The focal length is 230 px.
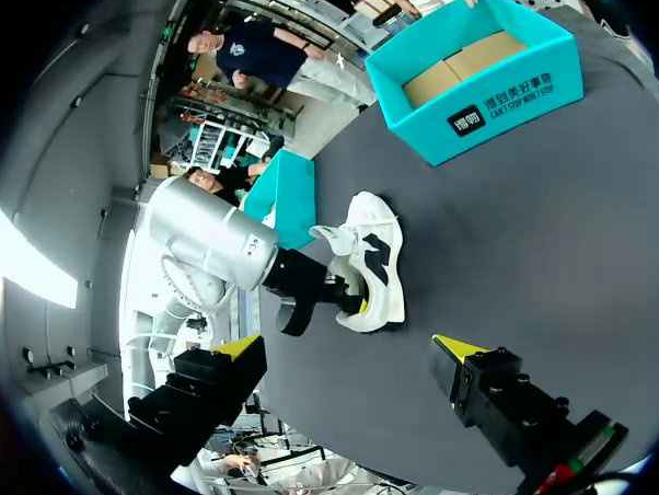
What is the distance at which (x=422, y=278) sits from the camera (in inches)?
15.18

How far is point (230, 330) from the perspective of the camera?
145.1 cm

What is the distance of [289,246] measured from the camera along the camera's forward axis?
74.5 cm

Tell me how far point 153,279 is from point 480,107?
4798mm

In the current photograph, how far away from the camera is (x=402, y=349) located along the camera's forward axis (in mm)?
389

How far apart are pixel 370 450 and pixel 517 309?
45.1 centimetres

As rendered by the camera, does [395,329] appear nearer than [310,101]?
Yes

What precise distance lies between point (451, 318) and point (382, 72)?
1.870 feet

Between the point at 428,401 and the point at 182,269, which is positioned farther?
the point at 428,401

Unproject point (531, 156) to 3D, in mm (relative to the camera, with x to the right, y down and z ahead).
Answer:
(317, -152, 238)

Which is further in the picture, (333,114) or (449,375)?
(333,114)

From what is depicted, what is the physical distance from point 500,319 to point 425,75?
1.884 feet

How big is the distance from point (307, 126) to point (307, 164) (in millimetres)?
2549

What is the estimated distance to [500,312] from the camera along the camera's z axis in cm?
25.9

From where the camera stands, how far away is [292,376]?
691mm

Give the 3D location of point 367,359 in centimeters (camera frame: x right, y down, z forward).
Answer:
(7.8, 24.3, 45.0)

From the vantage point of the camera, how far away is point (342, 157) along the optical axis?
65.7 cm

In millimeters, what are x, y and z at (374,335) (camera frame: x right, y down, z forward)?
(93, 184, 449)

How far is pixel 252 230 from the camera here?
0.936 ft

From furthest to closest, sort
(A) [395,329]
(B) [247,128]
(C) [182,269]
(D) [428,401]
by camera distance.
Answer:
(B) [247,128] → (A) [395,329] → (D) [428,401] → (C) [182,269]

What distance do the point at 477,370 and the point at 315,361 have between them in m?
0.616

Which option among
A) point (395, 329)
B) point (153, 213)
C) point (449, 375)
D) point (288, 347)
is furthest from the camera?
point (288, 347)

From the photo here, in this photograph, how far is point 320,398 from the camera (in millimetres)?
557
